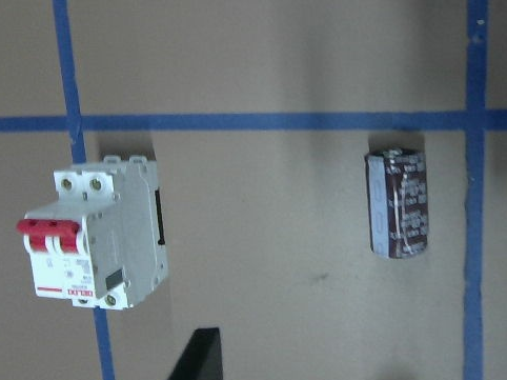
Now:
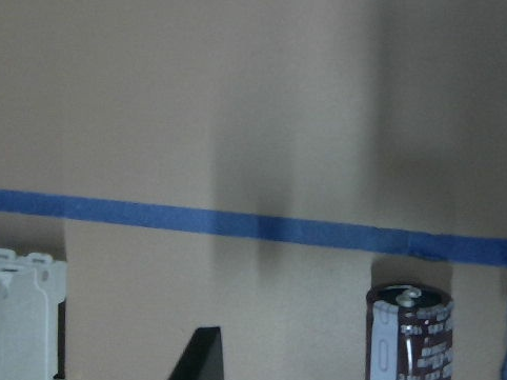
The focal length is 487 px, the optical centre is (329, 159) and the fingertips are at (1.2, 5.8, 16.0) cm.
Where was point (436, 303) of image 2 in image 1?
[410, 153]
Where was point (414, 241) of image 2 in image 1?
[397, 119]
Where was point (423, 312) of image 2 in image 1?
[400, 158]
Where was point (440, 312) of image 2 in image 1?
[412, 158]
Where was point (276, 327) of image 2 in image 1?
[306, 190]
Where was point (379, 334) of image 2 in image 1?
[373, 177]
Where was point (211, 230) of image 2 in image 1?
[254, 127]
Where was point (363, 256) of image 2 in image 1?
[362, 134]
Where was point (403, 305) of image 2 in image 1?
[388, 157]
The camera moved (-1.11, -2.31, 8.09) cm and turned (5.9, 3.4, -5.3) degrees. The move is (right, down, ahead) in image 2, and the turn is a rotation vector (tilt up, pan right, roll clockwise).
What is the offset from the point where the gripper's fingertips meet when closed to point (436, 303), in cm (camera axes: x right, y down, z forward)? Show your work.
Match in image 1: (410, 153)
Lens distortion: small
Without the rotation = (410, 153) rotated by (-5.9, -3.4, 5.3) degrees = (379, 209)
Parallax in y = 209 - 303 = -94 px
Pixels from centre = 209 - 159 = 50 px
Depth = (focal length · move down - pixels from centre · move ahead) / parallax = (487 · (-2.31) - 50 · 8.09) / (-94) = (-1124.97 - 404.5) / (-94) = -1529.47 / (-94) = 16.3 cm
Right of the camera = (x - centre x) · depth / focal length = (436 - 329) · 16.3 / 487 = 3.6 cm
Down from the camera = (y - centre y) · depth / focal length = (303 - 159) · 16.3 / 487 = 4.8 cm
Offset = (right, down, depth) - fingertips = (3.6, 4.8, 16.3) - (1.2, 5.8, 16.0) = (2.4, -1.0, 0.3) cm
Between the fingers? maybe
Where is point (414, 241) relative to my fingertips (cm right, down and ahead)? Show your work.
Match in image 1: (397, 119)
Lens distortion: small
Without the rotation = (397, 119) rotated by (-5.9, -3.4, 5.3) degrees = (369, 174)
Parallax in y = 174 - 241 = -67 px
Pixels from centre = 174 - 159 = 15 px
Depth = (focal length · move down - pixels from centre · move ahead) / parallax = (487 · (-2.31) - 15 · 8.09) / (-67) = (-1124.97 - 121.35) / (-67) = -1246.32 / (-67) = 18.6 cm
Right of the camera = (x - centre x) · depth / focal length = (414 - 329) · 18.6 / 487 = 3.2 cm
Down from the camera = (y - centre y) · depth / focal length = (241 - 159) · 18.6 / 487 = 3.1 cm
Offset = (right, down, depth) - fingertips = (3.2, 3.1, 18.6) - (1.2, 5.8, 16.0) = (2.0, -2.7, 2.6) cm
Between the fingers? no
